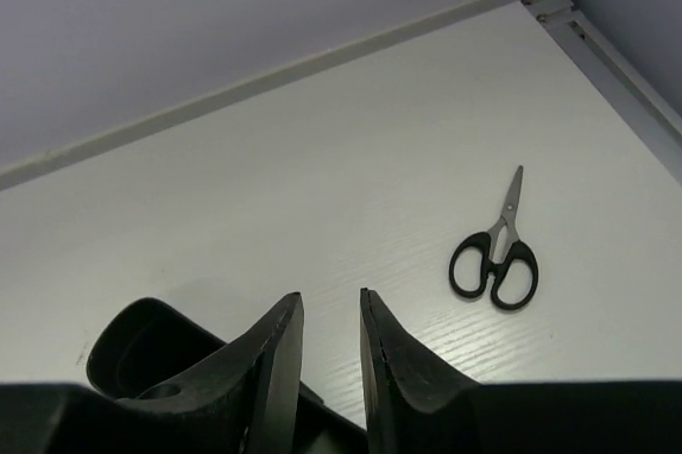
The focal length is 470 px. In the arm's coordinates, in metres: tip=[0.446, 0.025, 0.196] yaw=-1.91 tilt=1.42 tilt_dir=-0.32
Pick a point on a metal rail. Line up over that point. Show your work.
Metal rail: at (630, 73)
Spot straight below the gripper: (384, 410)
Gap right in the image ≈ 0.227 m
Gap up in the image ≈ 0.271 m
Image right, in the arm's axes = (cos(yaw), sin(yaw)) = (cos(-1.91), sin(-1.91)) = (-0.333, -0.943)
Image up, in the arm's axes = (-sin(yaw), cos(yaw)) = (0.943, -0.333)
Move = gap right * image right + gap up * image up = 0.227 * (-0.333, -0.943) + 0.271 * (0.943, -0.333) = (0.180, -0.304) m
New position = tip + move = (0.446, 0.025) + (0.180, -0.304) = (0.626, -0.279) m
Distance to move = sqrt(0.180^2 + (-0.304)^2) = 0.353 m
Lined up before moving (within 0.02 m)? 0.353 >= 0.02, so no
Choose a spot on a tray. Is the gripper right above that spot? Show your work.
Tray: at (131, 340)
Spot straight below the gripper: (384, 410)
Gap right in the image ≈ -0.125 m
Gap up in the image ≈ 0.024 m
Image right, in the arm's axes = (cos(yaw), sin(yaw)) = (cos(-1.91), sin(-1.91)) = (-0.333, -0.943)
Image up, in the arm's axes = (-sin(yaw), cos(yaw)) = (0.943, -0.333)
Move = gap right * image right + gap up * image up = -0.125 * (-0.333, -0.943) + 0.024 * (0.943, -0.333) = (0.064, 0.110) m
New position = tip + move = (0.446, 0.025) + (0.064, 0.110) = (0.510, 0.135) m
Distance to move = sqrt(0.064^2 + 0.110^2) = 0.127 m
Lined up (within 0.02 m)? 0.127 >= 0.02, so no
